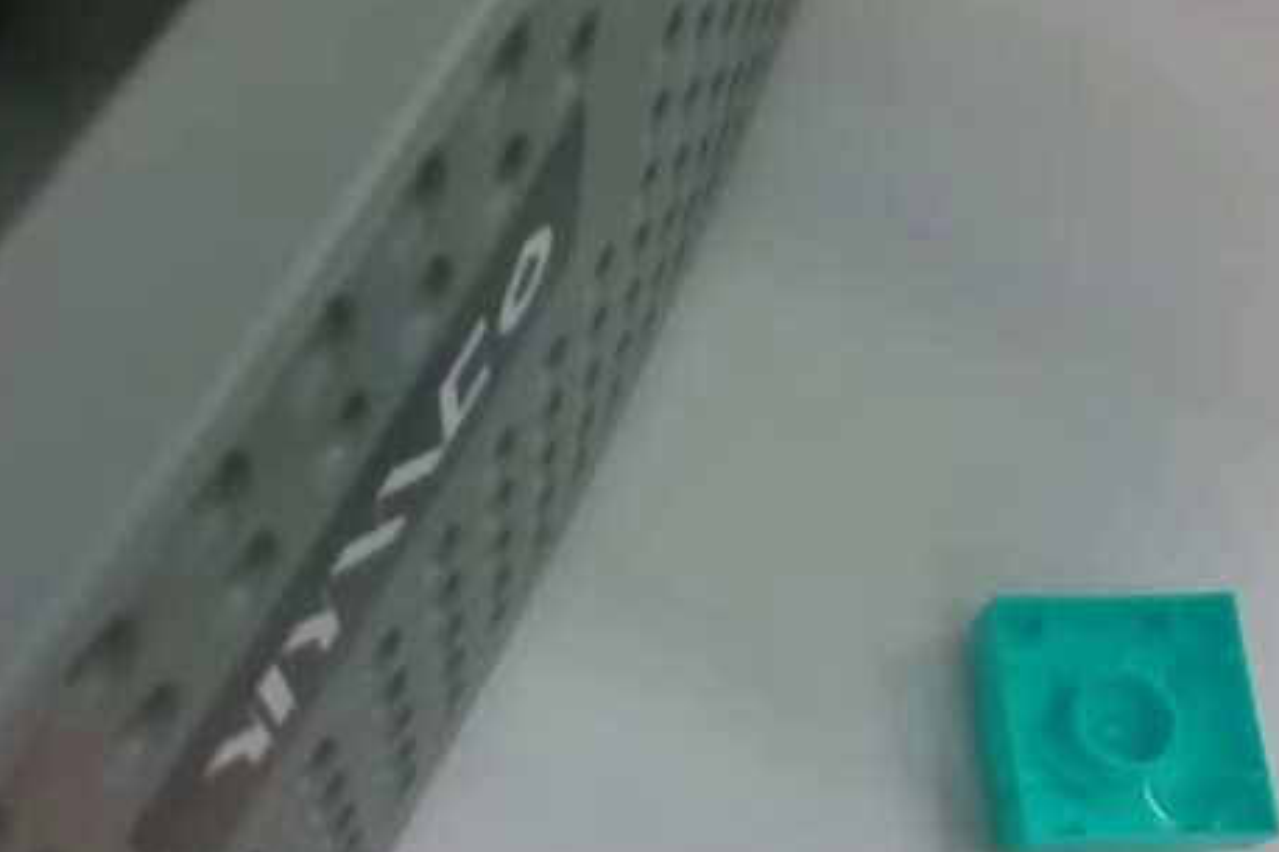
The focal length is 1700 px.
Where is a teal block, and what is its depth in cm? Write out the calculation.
Location: (1118, 719)
Edges: (980, 727), (1259, 720)
Apparent span = √((1259 - 980)² + (727 - 720)²) = 279 px
Physical span ≈ 3.3 cm
Depth = focal length · physical span / apparent span = 1700 · 3.3 / 279 = 20.1 cm
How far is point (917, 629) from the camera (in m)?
0.22
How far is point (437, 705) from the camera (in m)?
0.17
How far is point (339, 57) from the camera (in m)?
0.06
